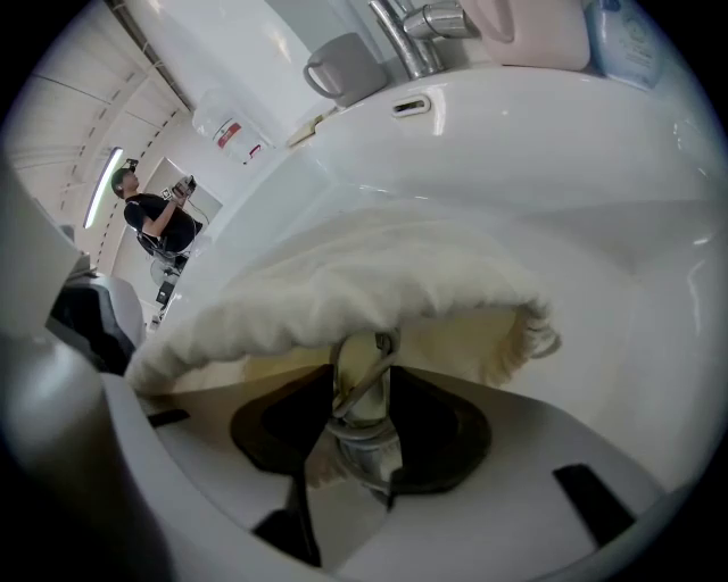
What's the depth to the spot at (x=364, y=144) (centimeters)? 22.4 cm
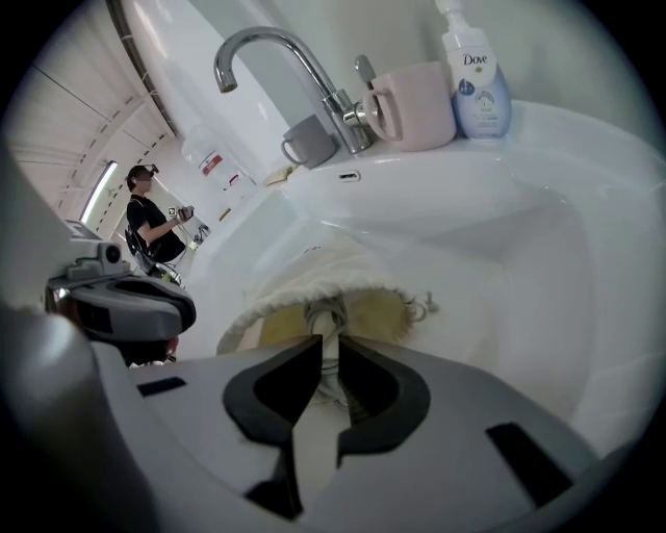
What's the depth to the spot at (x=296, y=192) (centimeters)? 42.6 cm
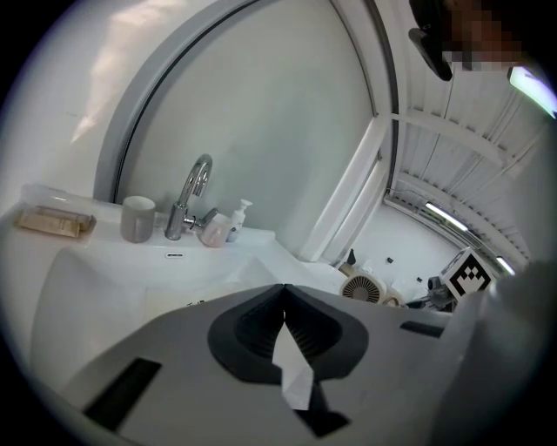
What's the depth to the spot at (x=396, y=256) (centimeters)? 322.7 cm
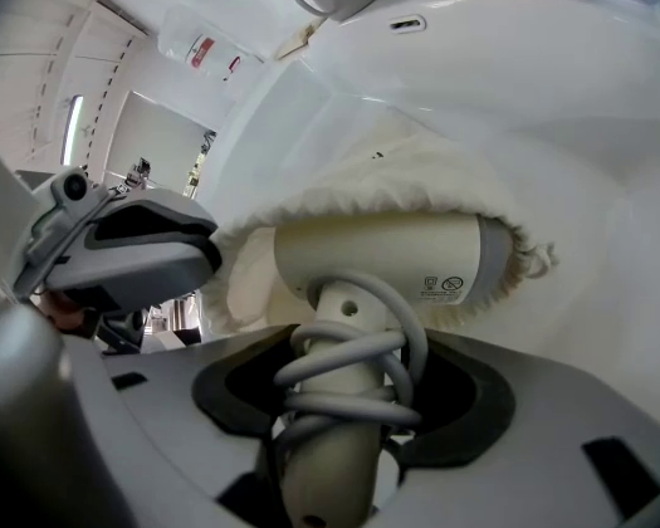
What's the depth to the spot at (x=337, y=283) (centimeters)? 8.4 cm
